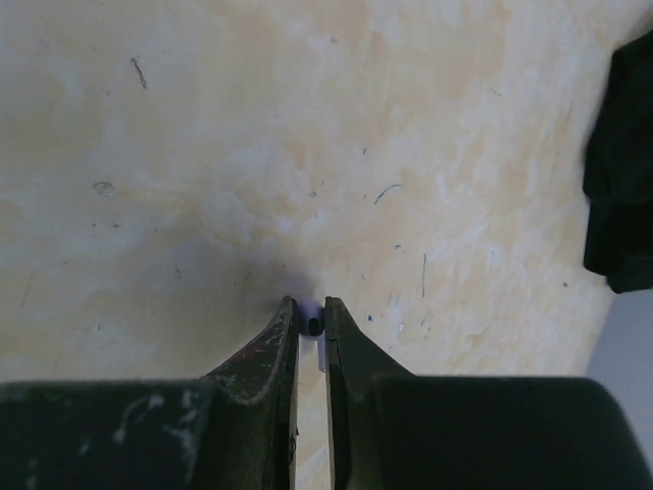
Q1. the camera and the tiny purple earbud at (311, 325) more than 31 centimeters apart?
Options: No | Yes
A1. No

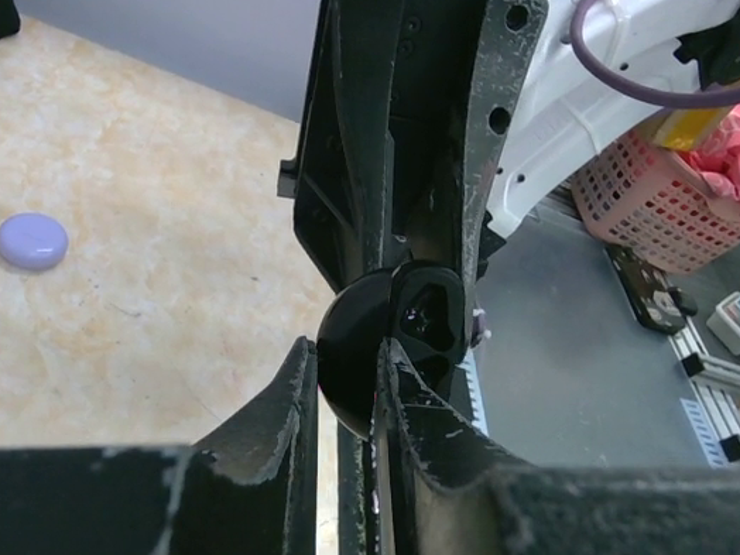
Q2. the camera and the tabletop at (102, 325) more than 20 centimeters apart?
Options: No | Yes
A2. Yes

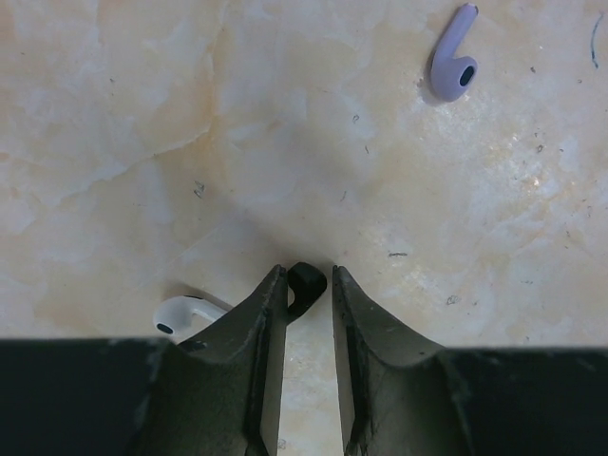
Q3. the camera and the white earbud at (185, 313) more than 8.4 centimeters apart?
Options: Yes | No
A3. Yes

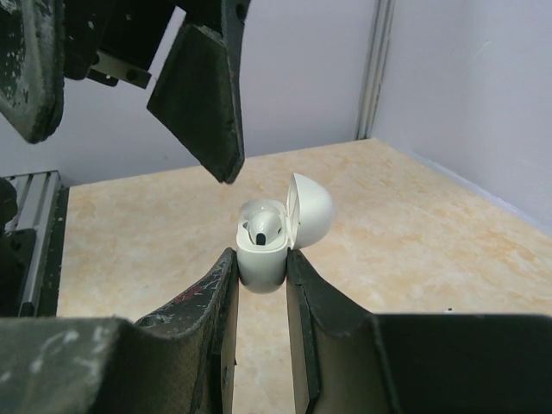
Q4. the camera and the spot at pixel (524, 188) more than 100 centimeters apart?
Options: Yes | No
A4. No

